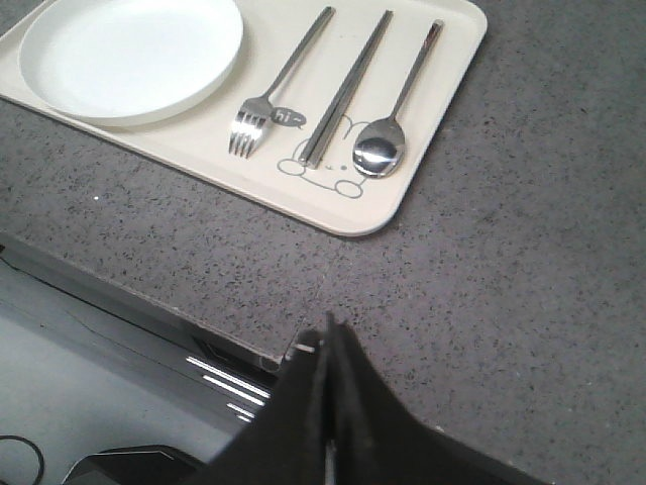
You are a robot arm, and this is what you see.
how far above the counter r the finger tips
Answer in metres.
0.177 meters
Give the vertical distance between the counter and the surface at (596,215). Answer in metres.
0.000 meters
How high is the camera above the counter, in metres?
0.294 meters
